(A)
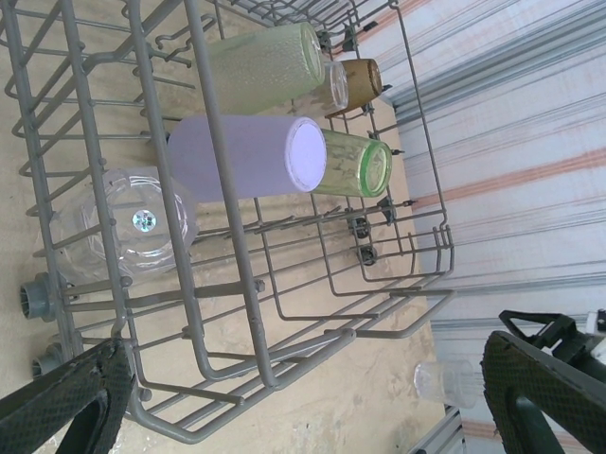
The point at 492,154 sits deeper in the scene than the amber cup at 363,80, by 33 cm.
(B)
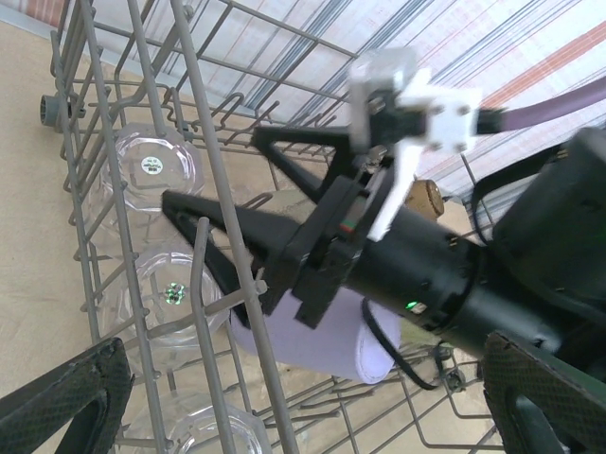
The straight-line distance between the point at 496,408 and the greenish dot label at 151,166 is 23 cm.
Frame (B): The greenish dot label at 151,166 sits 24 cm from the camera.
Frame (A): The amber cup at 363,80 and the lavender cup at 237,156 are 27 cm apart.
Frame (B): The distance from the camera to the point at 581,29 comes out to 51 cm.
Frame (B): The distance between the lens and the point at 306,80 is 53 cm.
